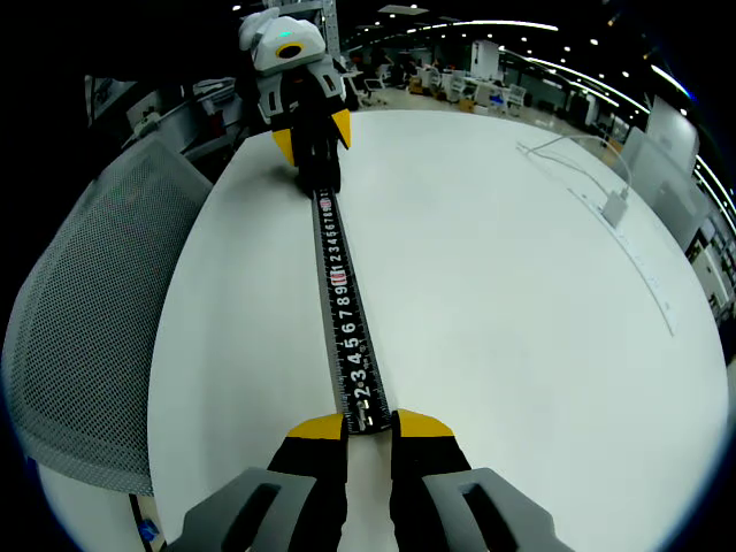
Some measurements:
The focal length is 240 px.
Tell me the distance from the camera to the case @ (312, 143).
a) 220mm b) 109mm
a)
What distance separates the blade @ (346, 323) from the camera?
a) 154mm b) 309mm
a)
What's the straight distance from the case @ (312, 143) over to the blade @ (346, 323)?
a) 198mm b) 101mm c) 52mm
a)
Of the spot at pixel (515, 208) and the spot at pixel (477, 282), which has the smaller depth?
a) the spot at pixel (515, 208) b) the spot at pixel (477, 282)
b)
